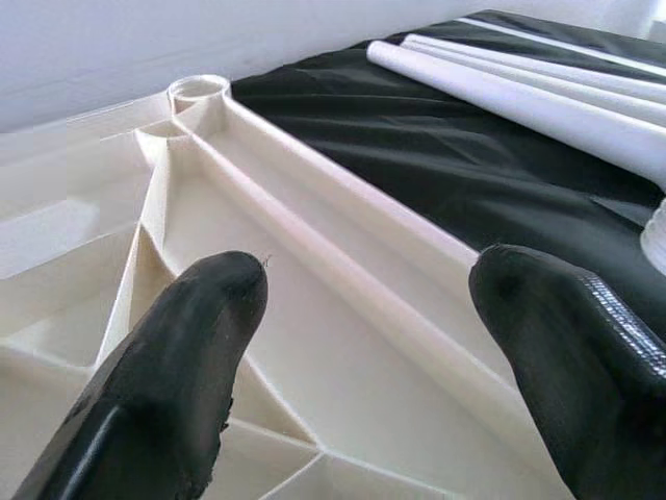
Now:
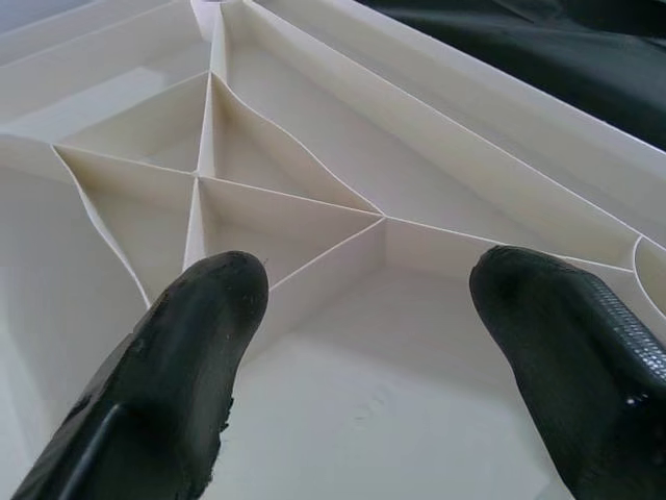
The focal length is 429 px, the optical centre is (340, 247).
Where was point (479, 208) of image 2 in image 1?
[458, 404]
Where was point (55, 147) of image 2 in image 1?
out of view
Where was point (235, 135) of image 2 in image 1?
hidden
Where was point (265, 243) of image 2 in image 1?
hidden
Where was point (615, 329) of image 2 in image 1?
on the gripper
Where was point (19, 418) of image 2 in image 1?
out of view
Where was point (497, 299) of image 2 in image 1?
on the gripper
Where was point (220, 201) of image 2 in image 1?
hidden
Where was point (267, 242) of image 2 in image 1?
hidden
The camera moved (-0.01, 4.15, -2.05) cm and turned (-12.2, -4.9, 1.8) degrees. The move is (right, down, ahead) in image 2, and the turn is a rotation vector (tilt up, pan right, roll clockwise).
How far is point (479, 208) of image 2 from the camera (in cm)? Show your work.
Same point in image 1: (458, 404)
Lens distortion: small
With the camera's turn undone = (458, 404) rotated by (12.2, 4.9, -1.8) degrees = (495, 305)
Shift in y = 305 - 208 = 97 px
Pixels from centre = 305 - 247 = 58 px
Depth = (focal length * move down - pixels from centre * move ahead) / shift = (429 * 4.15 - 58 * (-2.05)) / 97 = (1780.35 - (-118.9)) / 97 = 1899.25 / 97 = 19.6 cm
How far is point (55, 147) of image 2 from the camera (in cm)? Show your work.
Same point in image 1: out of view, so can't triangulate
Estimated depth: about 23.1 cm
